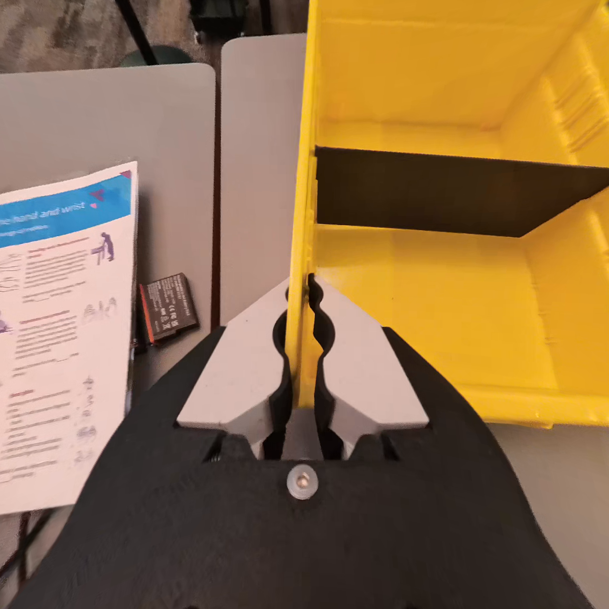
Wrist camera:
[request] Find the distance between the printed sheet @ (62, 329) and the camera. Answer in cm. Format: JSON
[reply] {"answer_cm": 20.7}
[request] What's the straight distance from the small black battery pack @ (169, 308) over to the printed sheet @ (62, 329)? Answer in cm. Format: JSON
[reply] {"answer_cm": 8.6}
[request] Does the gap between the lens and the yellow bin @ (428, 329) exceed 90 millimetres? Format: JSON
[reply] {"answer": true}
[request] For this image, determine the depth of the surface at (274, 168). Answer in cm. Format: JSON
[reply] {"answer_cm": 25.8}
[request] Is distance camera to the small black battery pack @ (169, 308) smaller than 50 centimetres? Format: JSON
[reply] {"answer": true}
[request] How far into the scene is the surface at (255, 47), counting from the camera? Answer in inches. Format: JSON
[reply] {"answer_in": 12.4}
